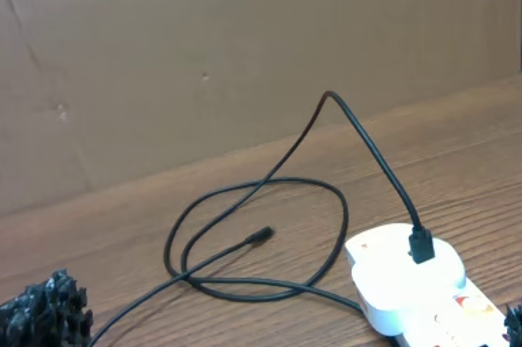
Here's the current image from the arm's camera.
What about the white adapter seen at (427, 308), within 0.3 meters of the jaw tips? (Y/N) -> Y
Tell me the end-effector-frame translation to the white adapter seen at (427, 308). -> right 0.072 meters; down 0.135 meters; forward 0.130 meters
